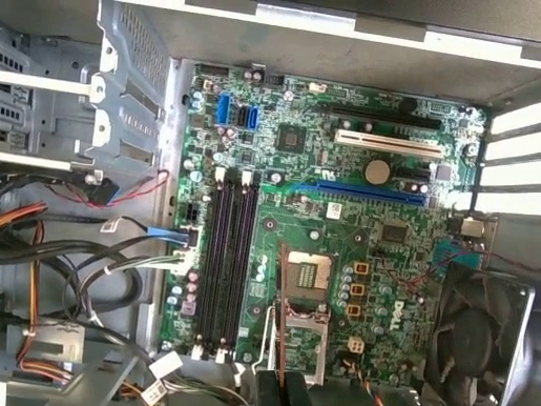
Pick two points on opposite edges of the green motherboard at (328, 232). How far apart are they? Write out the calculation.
Actual size ≈ 23.2 cm
Opposite edges: (177, 207), (447, 252)
Size in the image = √((447 - 177)² + (252 - 207)²) = 274 px
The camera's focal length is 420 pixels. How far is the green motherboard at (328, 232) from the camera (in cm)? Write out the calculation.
Depth = focal length · actual size / size in the image = 420 · 23.2 / 274 = 35.6 cm
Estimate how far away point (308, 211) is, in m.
0.347
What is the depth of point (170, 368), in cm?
33.7
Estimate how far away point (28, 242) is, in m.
0.357
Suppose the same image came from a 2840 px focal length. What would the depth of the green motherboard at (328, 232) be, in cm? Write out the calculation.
Depth = focal length · actual size / size in the image = 2840 · 23.2 / 274 = 240.5 cm
